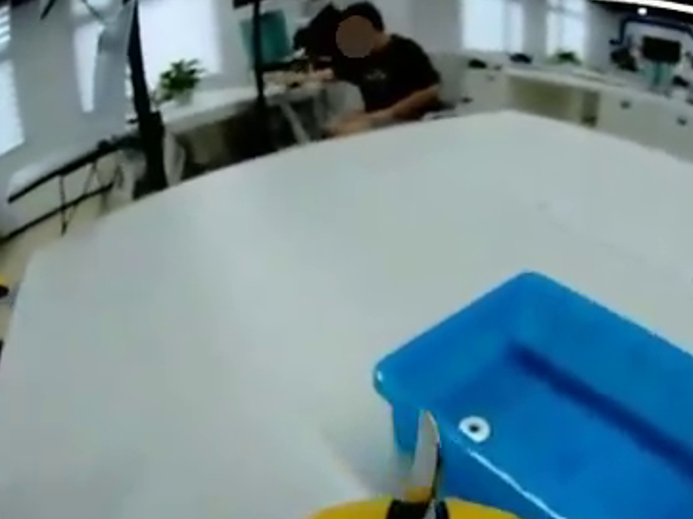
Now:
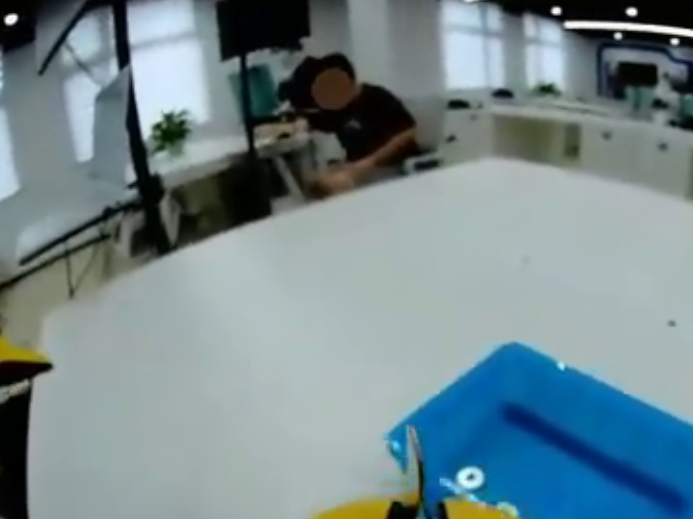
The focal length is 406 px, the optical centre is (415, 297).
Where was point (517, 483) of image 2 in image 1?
[527, 441]
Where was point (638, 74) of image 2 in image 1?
[661, 50]
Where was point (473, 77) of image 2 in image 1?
[491, 40]
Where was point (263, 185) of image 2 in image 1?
[273, 136]
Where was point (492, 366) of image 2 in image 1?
[504, 296]
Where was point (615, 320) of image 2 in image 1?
[638, 270]
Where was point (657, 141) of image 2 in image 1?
[676, 116]
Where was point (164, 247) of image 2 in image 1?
[164, 187]
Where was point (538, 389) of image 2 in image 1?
[557, 328]
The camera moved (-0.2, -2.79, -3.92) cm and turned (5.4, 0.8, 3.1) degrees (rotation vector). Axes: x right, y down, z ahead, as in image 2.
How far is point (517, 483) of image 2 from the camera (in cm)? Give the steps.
In image 1: (527, 441)
Lens distortion: too large to triangulate
Depth ≈ 23.9 cm
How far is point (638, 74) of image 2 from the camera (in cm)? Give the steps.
In image 1: (661, 50)
Lens distortion: too large to triangulate
Depth ≈ 383.0 cm
